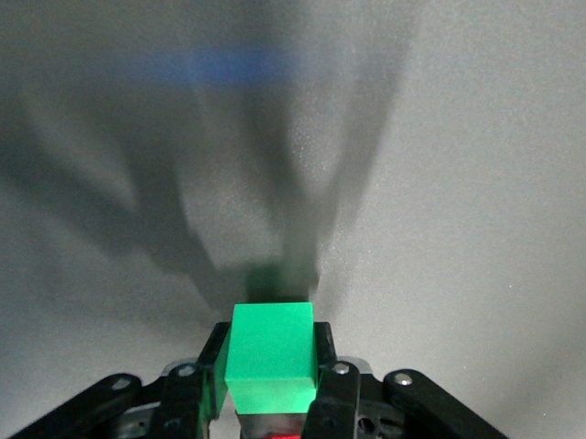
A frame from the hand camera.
distance camera to pixel [185, 275] (centimeters): 15.1
pixel [351, 34] vs the green cube near [271, 353] nearer: pixel [351, 34]
farther of pixel [338, 262] and pixel [39, 189]: pixel [338, 262]
pixel [39, 189] to the green cube near [271, 353] dist (centimeters): 10.0
farther one between pixel [263, 413] and pixel [199, 121]: pixel [263, 413]
